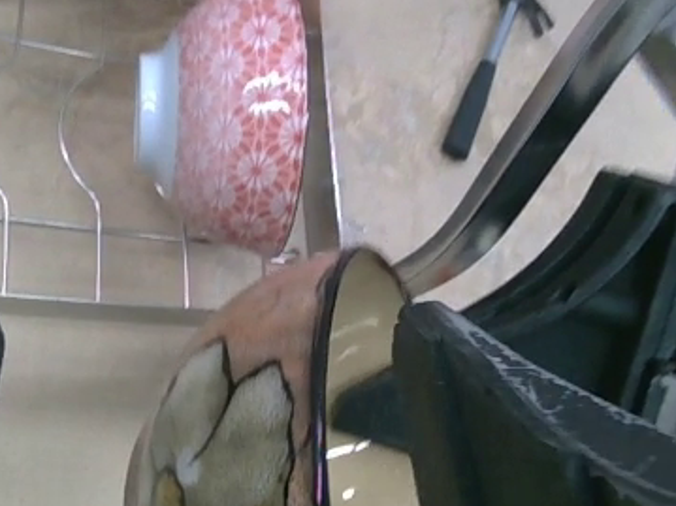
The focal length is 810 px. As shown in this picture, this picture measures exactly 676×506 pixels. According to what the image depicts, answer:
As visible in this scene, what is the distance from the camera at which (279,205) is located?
11.17 inches

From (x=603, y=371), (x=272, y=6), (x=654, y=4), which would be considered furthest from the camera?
(x=272, y=6)

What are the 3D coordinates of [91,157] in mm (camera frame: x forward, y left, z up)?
(384, 121, 47)

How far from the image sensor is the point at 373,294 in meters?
0.240

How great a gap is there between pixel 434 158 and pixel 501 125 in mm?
68

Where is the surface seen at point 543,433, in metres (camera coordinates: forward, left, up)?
(0.095, -0.023, -0.020)

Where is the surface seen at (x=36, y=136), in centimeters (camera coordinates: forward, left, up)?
(37.2, 14.4, 5.6)

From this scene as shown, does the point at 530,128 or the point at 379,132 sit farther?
the point at 379,132

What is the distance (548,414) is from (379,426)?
16.2 centimetres

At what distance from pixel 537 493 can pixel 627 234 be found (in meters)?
0.156

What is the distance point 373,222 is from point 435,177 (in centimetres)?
6.0

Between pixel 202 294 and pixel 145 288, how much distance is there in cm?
2.9

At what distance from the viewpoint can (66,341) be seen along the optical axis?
35.5 cm

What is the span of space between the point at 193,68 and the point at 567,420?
0.720 feet

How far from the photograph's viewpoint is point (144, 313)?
0.377 meters

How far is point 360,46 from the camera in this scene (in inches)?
19.65

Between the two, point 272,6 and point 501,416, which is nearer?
point 501,416

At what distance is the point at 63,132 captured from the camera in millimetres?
379

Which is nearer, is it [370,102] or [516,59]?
[370,102]

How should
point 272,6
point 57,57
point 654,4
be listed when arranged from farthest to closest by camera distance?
point 57,57 → point 272,6 → point 654,4

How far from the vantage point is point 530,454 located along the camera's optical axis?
10.0 centimetres

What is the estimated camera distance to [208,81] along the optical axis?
0.280m

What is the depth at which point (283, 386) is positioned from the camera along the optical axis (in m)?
0.164
